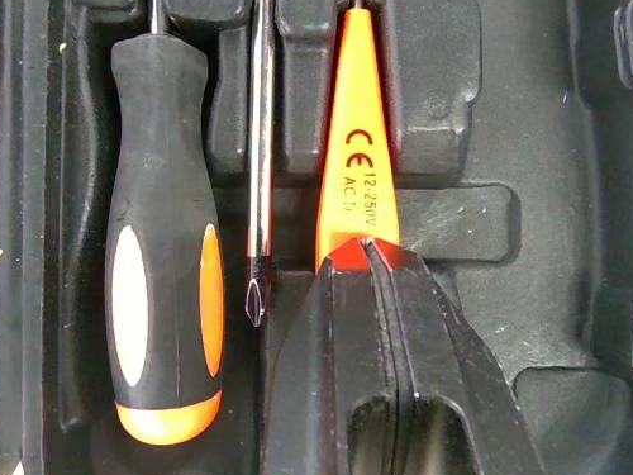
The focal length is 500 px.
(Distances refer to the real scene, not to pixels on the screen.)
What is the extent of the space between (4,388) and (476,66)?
0.107 meters

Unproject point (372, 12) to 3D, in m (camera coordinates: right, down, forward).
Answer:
(0.012, -0.047, 0.104)

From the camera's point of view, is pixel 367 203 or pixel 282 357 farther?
pixel 367 203

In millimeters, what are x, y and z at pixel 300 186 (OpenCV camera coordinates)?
(-3, -11, 112)

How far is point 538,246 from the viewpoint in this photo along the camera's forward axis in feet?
0.382

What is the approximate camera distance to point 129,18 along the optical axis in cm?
10.1

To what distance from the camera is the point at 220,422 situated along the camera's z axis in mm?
114

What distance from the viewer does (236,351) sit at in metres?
0.113

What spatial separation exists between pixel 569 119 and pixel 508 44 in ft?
0.074

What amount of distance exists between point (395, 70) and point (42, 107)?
6.7 centimetres

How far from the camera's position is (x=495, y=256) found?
116mm

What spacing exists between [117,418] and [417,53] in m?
0.097

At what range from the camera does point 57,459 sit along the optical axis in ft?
0.302

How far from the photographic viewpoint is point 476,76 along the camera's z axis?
0.099 metres

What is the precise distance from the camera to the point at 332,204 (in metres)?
0.101

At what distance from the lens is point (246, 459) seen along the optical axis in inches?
4.48

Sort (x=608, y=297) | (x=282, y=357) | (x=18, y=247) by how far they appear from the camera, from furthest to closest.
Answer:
(x=608, y=297) → (x=18, y=247) → (x=282, y=357)

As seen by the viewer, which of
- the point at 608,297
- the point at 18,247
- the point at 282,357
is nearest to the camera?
the point at 282,357

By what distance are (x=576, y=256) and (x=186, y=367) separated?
0.090m

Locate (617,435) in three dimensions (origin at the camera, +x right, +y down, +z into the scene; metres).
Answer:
(0.069, 0.045, 0.113)

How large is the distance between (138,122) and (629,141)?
0.340 feet

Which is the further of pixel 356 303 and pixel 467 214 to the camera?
pixel 467 214
